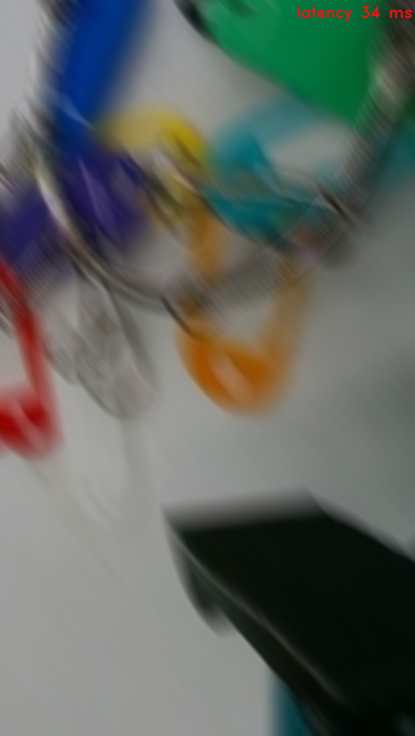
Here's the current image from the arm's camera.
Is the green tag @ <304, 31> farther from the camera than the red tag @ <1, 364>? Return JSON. {"result": false}
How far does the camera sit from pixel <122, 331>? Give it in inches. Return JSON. {"result_in": 5.8}
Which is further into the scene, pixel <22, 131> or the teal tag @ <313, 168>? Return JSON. {"result": "pixel <22, 131>"}
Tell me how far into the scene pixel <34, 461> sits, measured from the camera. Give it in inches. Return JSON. {"result_in": 6.6}
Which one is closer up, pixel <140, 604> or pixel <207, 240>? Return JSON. {"result": "pixel <207, 240>"}
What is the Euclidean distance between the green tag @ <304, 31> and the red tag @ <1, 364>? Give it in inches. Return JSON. {"result_in": 4.2}
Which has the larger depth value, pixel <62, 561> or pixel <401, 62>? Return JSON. {"result": "pixel <62, 561>"}
